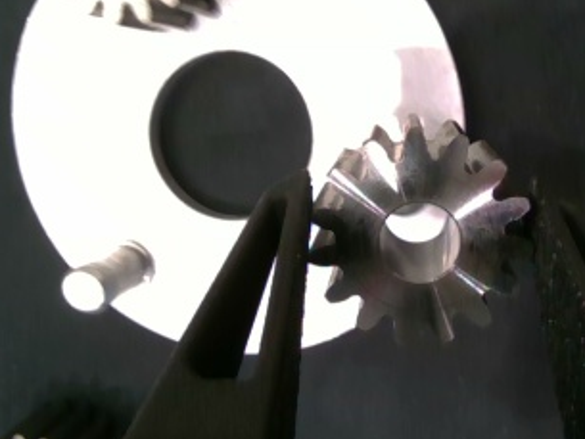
Question: In this picture, how far from the camera is the white disc seen at [98, 119]? Roughly is fine.
Answer: About 187 mm from the camera.

Question: What depth would a depth sensor at the camera report for pixel [139, 52]? Roughly is fine.
Answer: Approximately 180 mm.

Question: How far back from the lens is the gear seen at [415, 234]? Roughly is fine.
Answer: The depth is 112 mm.

Question: Based on this photo, what's the distance between pixel [277, 416] and the gear seen at [415, 234]? Roughly is fine.
Answer: Close to 49 mm.

Question: What distance separates pixel [378, 73] from the camera? Roughly is fine.
Answer: Maybe 168 mm.

Question: I'd like the distance from the camera to pixel [54, 372]. Roughly is fine.
Answer: Roughly 223 mm.

Question: which of pixel [66, 401] and pixel [355, 12] does the camera see from farther away
Answer: Pixel [66, 401], by depth.

